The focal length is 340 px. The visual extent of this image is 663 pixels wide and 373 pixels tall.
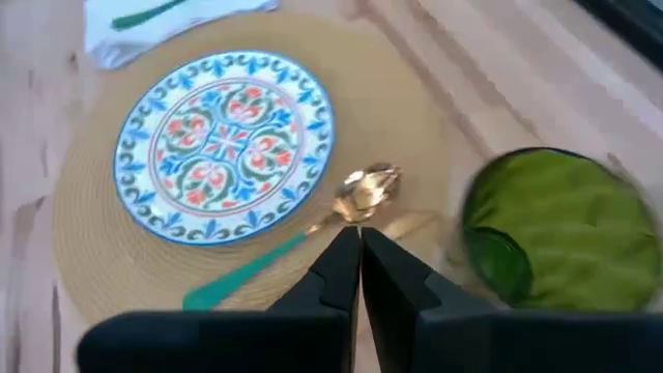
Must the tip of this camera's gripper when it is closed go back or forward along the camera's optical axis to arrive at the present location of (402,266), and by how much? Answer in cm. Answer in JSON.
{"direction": "back", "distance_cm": 3.5}

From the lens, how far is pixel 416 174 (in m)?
0.29

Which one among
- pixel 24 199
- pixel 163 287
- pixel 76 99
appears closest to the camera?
pixel 163 287

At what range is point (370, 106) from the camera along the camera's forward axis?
0.32 meters

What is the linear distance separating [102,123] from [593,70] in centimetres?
48.2

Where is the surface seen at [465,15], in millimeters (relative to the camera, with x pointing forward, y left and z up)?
(359, -142, 182)

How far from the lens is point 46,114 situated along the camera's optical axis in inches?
13.92

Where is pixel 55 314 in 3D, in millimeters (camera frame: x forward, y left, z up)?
(265, 220, -103)

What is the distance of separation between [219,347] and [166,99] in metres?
0.34

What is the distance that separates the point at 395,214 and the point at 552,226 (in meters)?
0.12

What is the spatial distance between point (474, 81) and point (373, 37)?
0.373ft

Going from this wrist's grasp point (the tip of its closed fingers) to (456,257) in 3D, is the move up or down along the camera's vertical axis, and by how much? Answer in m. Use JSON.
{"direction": "down", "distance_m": 0.037}

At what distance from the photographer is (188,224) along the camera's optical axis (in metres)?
0.28

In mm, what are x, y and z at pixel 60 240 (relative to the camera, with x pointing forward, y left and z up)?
(288, 235, -48)

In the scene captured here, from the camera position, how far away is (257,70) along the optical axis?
333 millimetres

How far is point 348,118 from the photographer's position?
31.4 centimetres

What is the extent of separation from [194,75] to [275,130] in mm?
107

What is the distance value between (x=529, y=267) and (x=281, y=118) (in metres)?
0.23

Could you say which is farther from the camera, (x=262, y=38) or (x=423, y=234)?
(x=262, y=38)

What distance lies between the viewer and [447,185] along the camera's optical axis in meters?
0.28

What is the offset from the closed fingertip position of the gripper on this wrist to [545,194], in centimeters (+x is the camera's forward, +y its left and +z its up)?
(5.6, -9.4, 1.4)

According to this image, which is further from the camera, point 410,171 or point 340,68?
point 340,68

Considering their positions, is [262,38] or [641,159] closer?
[641,159]

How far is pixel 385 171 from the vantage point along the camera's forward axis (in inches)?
11.38

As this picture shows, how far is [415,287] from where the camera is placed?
0.07 meters

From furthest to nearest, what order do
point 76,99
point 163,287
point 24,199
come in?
1. point 76,99
2. point 24,199
3. point 163,287

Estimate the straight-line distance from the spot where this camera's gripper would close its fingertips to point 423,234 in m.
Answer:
0.17
